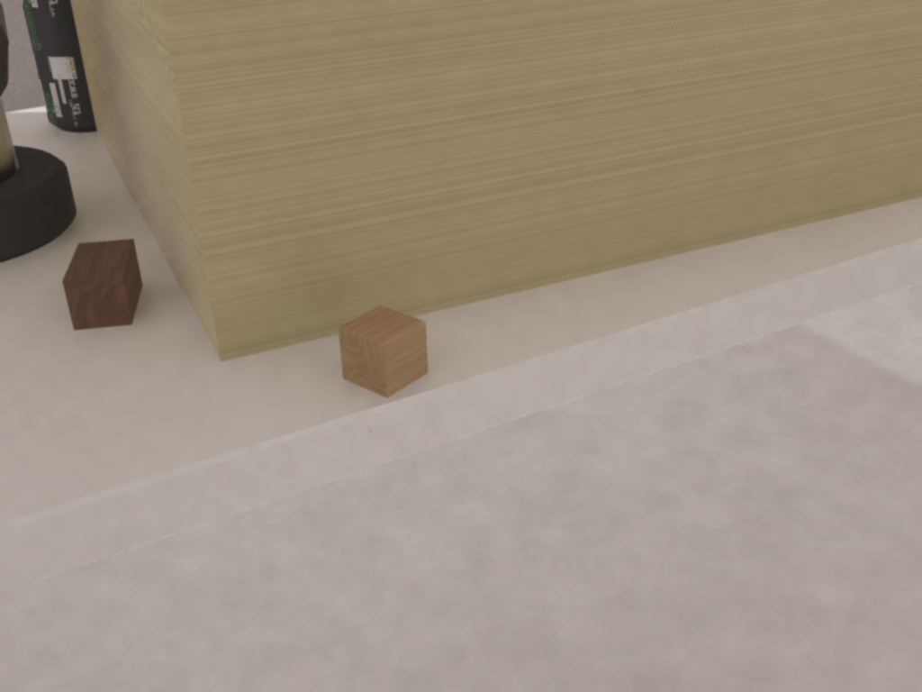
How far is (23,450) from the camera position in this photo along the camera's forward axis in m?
0.407

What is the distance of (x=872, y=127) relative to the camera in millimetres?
580

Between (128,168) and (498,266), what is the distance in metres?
0.272

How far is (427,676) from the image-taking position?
3.654 ft

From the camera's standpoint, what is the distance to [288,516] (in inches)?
53.71

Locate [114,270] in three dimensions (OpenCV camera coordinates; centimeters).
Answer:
(-16.9, -3.7, 49.3)

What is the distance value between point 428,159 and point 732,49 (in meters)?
0.173

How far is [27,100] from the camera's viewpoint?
318.3cm

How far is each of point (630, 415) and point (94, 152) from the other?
100.5 cm

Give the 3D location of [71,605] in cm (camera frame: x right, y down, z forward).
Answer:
(-47.1, 31.3, 122.6)

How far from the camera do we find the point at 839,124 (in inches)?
22.39

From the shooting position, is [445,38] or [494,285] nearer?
[445,38]

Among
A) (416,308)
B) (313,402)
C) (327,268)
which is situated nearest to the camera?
(313,402)

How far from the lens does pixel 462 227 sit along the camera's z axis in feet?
1.611

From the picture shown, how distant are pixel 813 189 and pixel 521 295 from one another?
0.634ft

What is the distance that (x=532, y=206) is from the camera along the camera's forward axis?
50.3 cm

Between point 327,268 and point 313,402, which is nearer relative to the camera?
point 313,402
